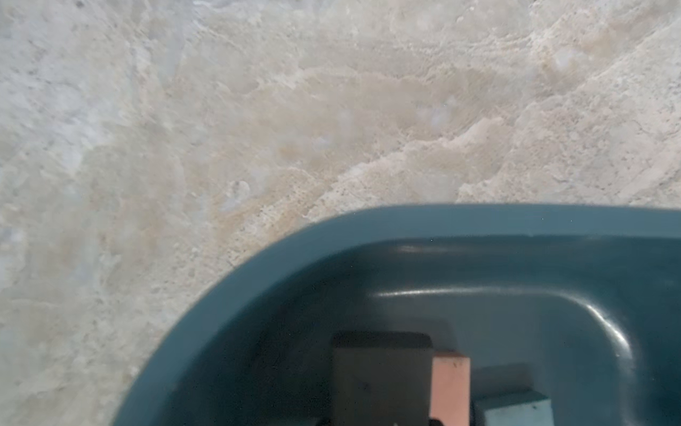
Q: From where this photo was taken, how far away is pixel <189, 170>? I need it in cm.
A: 12.5cm
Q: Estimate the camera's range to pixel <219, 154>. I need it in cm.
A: 12.6cm
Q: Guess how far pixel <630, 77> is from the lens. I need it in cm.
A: 14.2cm
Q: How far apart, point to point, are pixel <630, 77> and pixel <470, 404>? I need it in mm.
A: 142mm
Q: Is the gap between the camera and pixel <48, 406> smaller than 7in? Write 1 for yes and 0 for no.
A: 1
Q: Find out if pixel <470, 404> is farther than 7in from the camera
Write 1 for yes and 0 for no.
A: 0
